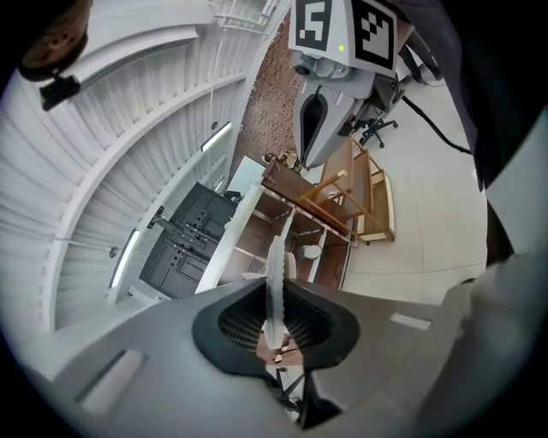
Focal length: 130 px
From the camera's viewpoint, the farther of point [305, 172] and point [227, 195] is point [305, 172].
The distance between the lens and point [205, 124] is 250 centimeters.
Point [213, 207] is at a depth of 132 centimeters.
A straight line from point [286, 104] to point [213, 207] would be 304 centimeters long.
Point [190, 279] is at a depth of 105 centimeters.
